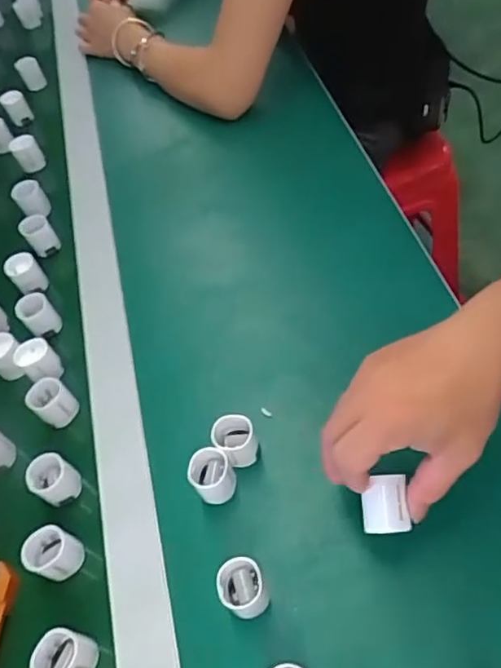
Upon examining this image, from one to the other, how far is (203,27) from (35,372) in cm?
77.7

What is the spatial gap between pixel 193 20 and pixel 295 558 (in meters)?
0.924

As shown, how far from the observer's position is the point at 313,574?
40.0cm

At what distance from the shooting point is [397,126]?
0.939m

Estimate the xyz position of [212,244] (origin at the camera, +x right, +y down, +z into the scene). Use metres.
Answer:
(-0.039, -0.093, 0.600)

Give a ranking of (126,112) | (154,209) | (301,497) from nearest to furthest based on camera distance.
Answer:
(301,497), (154,209), (126,112)

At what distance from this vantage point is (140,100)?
0.766 m

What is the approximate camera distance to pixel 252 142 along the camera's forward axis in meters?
0.695

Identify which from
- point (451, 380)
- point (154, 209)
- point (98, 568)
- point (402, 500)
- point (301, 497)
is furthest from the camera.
point (154, 209)

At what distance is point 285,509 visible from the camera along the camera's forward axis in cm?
42.9

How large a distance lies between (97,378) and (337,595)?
11.41 inches

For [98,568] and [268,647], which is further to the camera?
[98,568]

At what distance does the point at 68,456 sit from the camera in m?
0.549

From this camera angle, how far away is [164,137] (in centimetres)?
72.4

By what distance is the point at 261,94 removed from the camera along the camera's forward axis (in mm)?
735

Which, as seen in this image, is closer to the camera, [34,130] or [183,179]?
[183,179]

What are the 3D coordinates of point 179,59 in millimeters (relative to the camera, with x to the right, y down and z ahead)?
(-98, -383, 809)

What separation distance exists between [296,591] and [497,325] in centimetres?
22.2

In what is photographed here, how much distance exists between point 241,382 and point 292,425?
57mm

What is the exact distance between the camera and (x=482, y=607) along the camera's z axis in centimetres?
36.8

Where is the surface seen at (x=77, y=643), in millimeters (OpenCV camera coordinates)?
(-113, 205, 397)

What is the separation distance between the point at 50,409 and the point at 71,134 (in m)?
0.447

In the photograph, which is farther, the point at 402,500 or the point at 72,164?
the point at 72,164
